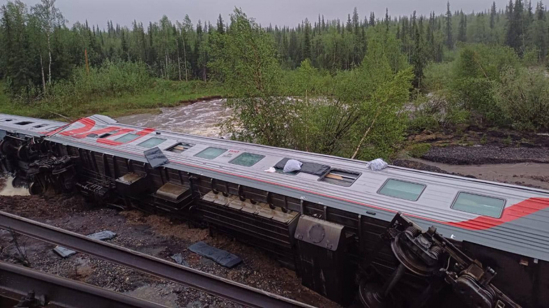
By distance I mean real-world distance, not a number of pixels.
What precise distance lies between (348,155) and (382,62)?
9.76 meters

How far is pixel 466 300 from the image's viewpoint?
4.82m

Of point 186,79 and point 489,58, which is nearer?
point 489,58

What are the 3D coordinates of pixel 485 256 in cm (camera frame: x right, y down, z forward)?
(340, 165, 568)

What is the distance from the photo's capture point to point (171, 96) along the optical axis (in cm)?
4325

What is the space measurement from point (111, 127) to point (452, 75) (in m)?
31.2

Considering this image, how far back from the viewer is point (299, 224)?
23.2 ft

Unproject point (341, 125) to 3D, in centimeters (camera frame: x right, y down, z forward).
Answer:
(301, -128, 1571)

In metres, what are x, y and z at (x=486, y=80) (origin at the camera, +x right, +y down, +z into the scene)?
(17.75, -6.21, 29.50)

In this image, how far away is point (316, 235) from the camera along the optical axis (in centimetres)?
669

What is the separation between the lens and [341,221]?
7.25 meters

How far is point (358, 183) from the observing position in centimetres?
801

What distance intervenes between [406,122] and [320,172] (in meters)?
21.7

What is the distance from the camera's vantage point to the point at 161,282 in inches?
273

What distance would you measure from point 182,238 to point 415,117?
2598cm

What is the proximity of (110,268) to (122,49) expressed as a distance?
64246 millimetres

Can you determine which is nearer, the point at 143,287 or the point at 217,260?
the point at 143,287

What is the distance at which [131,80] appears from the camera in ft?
144

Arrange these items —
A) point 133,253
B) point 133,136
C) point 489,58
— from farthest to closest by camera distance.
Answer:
1. point 489,58
2. point 133,136
3. point 133,253

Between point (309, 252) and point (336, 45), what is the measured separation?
57387mm

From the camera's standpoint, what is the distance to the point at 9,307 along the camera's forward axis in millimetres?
3543

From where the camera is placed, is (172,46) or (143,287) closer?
(143,287)

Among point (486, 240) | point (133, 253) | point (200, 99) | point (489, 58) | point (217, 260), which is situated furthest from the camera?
point (200, 99)
